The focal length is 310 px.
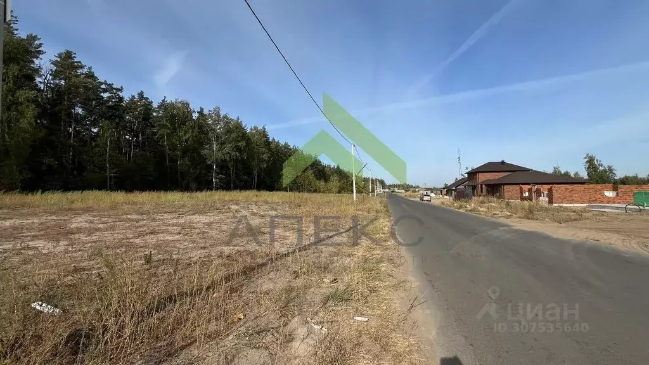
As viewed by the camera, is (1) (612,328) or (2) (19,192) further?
(2) (19,192)

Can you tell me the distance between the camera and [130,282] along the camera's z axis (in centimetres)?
371

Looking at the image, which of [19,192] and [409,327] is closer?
[409,327]

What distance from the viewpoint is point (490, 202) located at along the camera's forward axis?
30.6 meters

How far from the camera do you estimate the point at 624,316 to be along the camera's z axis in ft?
12.8

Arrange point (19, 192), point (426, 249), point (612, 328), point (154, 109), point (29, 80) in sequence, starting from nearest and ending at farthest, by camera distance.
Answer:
point (612, 328) < point (426, 249) < point (19, 192) < point (29, 80) < point (154, 109)

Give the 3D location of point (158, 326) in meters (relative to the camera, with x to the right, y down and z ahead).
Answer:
(-1.80, 1.56, 3.33)

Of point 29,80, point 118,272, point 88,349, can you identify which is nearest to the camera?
point 88,349

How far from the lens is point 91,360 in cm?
264

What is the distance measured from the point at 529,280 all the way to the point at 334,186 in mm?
42937

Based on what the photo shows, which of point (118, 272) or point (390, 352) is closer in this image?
point (390, 352)

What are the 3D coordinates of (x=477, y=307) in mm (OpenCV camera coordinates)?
(2174, 1769, 4352)

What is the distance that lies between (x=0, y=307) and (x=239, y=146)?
159ft

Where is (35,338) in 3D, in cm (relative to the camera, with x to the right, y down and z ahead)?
(-267, 145, 284)

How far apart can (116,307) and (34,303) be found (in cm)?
112

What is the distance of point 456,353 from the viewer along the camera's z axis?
311 centimetres

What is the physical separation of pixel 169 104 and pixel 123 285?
46651mm

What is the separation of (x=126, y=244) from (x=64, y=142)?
110 feet

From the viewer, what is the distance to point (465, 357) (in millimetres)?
3039

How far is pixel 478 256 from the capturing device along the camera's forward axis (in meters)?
7.64

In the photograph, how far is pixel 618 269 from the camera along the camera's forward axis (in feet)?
20.2

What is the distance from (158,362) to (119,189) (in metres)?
41.5

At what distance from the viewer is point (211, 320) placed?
356cm
